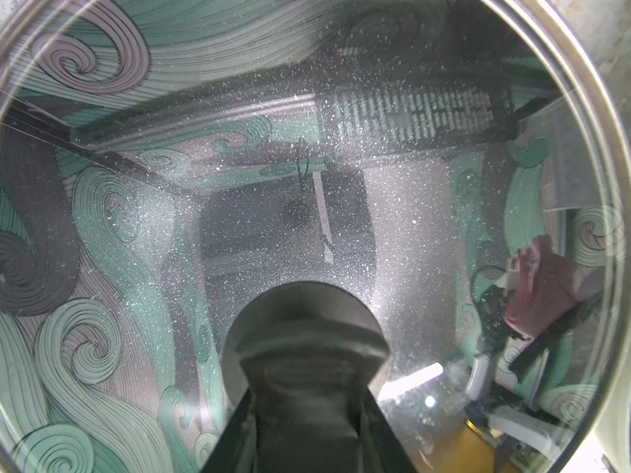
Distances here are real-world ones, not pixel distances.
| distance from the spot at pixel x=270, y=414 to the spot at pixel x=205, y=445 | 160 millimeters |
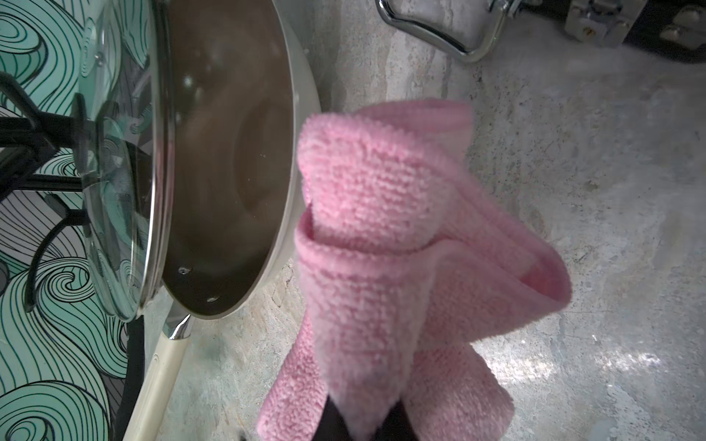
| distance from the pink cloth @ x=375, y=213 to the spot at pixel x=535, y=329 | 170 millimeters |
